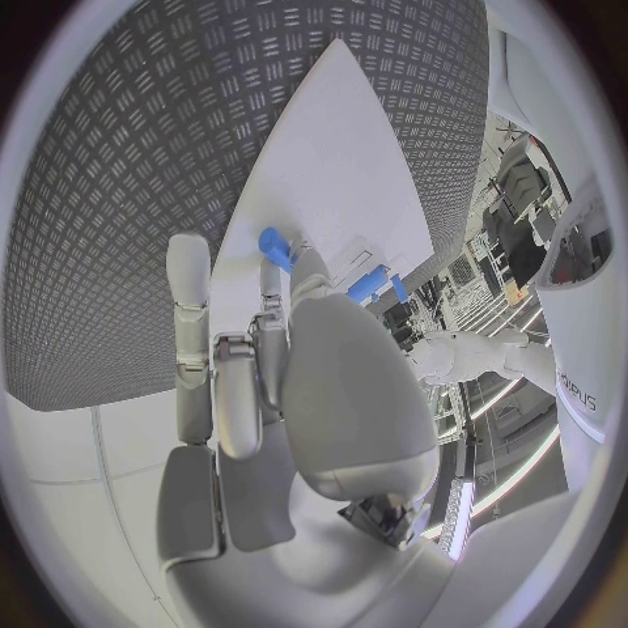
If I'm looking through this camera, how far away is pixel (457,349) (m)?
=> 0.333
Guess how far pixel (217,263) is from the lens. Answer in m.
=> 0.118
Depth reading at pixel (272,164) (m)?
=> 0.079
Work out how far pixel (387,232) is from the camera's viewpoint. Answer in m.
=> 0.178
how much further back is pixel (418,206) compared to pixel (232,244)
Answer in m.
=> 0.050
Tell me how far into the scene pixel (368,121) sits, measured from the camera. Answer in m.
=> 0.073
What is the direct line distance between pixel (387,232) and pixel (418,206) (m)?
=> 0.043
